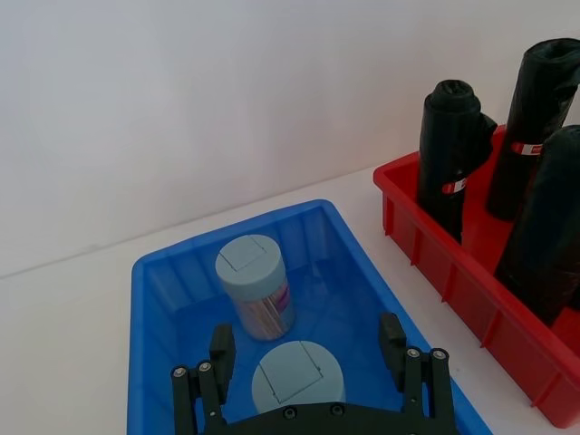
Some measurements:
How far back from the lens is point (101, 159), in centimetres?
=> ~35.1 centimetres
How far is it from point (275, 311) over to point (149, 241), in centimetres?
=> ~21.7 centimetres
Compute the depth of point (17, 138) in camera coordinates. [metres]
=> ~0.317 metres
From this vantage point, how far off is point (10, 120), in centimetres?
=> ~30.7 centimetres
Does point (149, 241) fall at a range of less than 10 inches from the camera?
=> no
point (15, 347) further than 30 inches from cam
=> no
